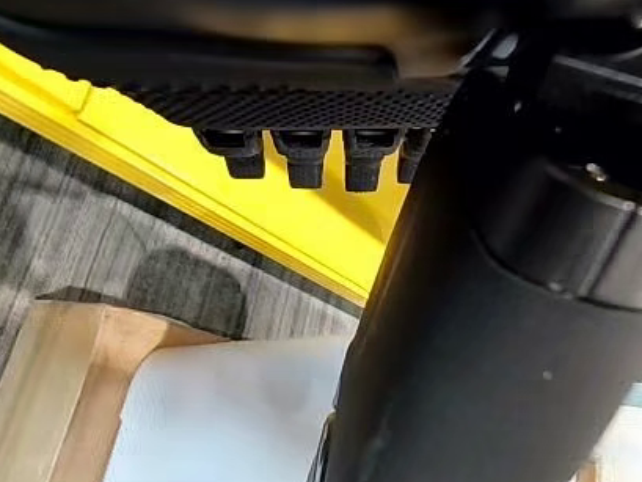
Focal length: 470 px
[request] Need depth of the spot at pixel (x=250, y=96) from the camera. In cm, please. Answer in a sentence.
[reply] The picture puts the spot at pixel (x=250, y=96) at a depth of 8.2 cm.
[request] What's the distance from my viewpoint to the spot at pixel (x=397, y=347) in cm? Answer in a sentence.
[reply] Judging by eye, the spot at pixel (x=397, y=347) is 7.6 cm from the camera.
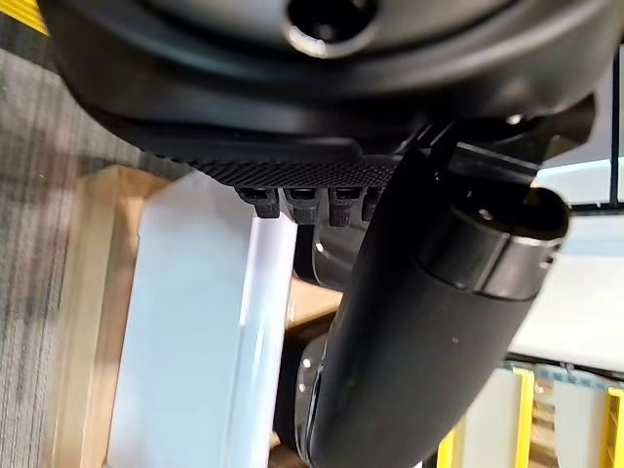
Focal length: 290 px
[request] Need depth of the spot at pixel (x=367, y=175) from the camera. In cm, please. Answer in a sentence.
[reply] The picture puts the spot at pixel (x=367, y=175) at a depth of 8.8 cm.
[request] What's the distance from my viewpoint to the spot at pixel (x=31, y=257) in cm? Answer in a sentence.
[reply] Judging by eye, the spot at pixel (x=31, y=257) is 44.1 cm from the camera.
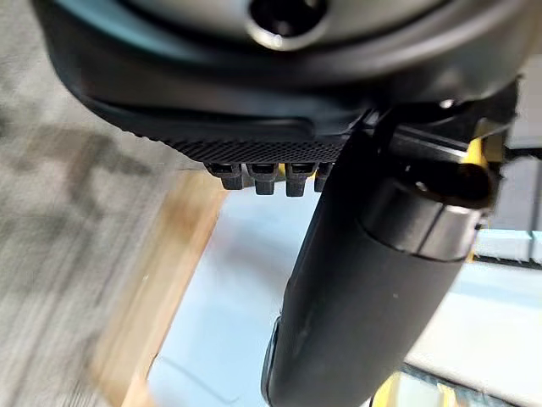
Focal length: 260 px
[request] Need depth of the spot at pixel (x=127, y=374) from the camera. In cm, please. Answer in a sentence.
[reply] The picture puts the spot at pixel (x=127, y=374) at a depth of 46.4 cm.
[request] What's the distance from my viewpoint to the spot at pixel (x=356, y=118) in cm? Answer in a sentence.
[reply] Judging by eye, the spot at pixel (x=356, y=118) is 5.7 cm from the camera.
